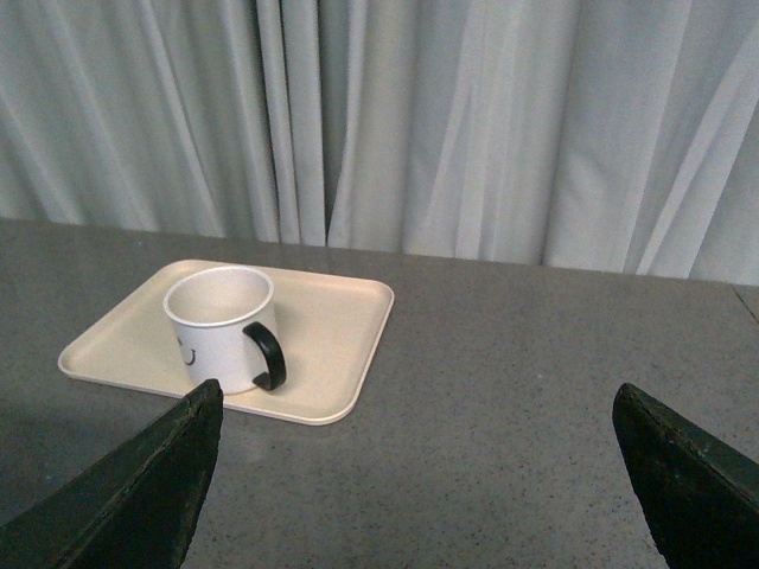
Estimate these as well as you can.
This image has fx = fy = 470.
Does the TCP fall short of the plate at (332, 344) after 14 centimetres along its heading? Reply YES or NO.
YES
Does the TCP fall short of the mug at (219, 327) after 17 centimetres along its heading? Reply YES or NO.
YES
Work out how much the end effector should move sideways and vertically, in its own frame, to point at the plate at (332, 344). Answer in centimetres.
5.9 centimetres left; 22.9 centimetres down
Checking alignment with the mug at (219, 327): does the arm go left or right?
left
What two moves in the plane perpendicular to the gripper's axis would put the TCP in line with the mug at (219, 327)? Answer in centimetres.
13.9 centimetres left; 15.0 centimetres down
